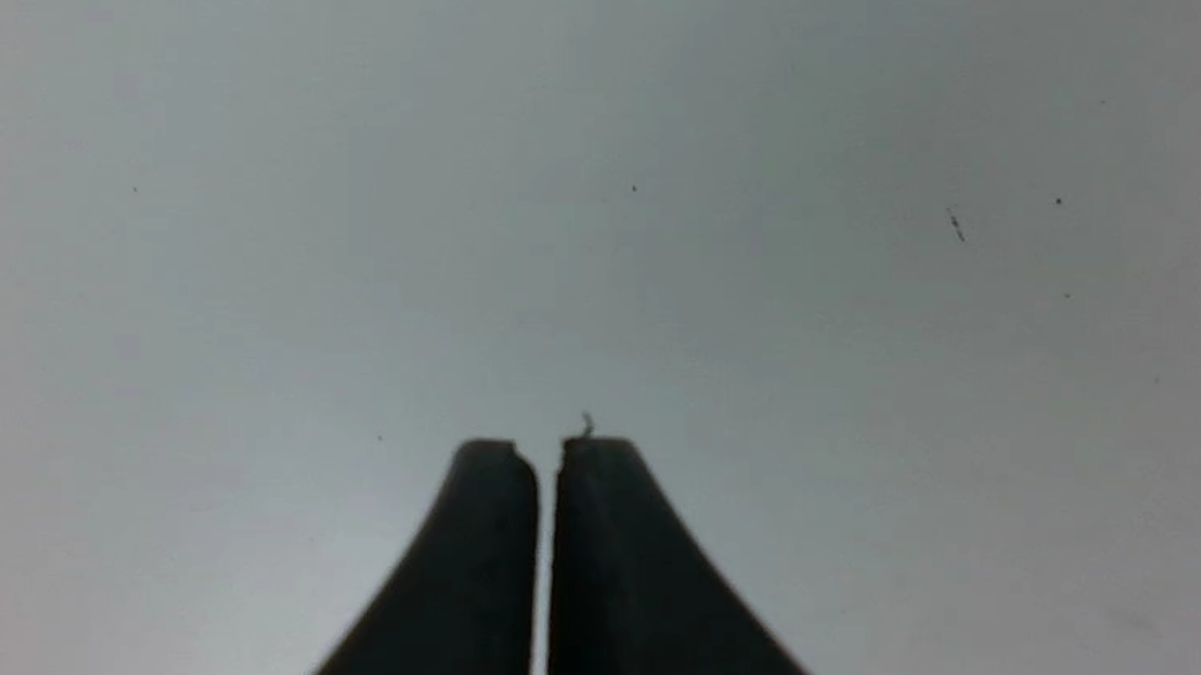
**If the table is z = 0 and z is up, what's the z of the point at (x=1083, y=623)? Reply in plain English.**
Its height is 0.0 centimeters.

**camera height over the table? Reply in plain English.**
The camera is at 27.9 centimeters.

